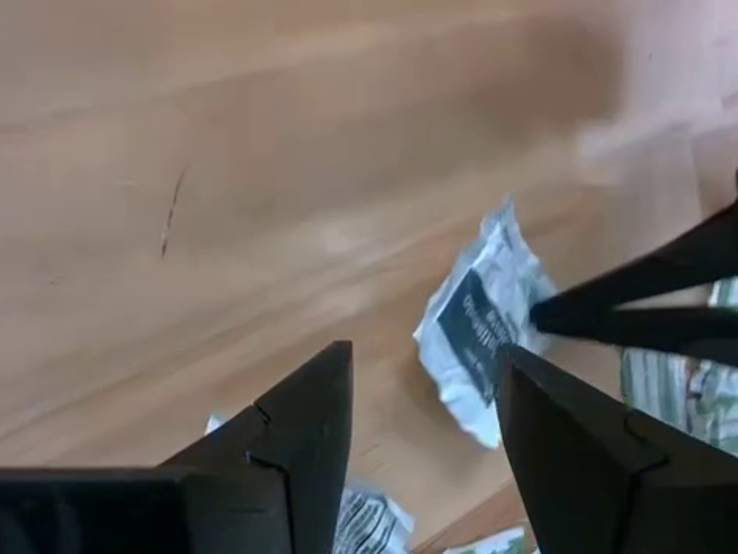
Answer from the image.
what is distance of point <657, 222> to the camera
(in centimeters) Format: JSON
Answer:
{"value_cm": 18.4}
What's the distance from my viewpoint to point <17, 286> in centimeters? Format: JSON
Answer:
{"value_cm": 10.0}
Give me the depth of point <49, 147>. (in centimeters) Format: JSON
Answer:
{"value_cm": 10.1}
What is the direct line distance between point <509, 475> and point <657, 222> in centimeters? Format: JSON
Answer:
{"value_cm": 10.7}
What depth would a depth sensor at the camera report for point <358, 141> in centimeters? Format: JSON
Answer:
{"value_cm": 13.0}
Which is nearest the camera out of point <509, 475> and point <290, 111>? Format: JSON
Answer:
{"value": "point <290, 111>"}
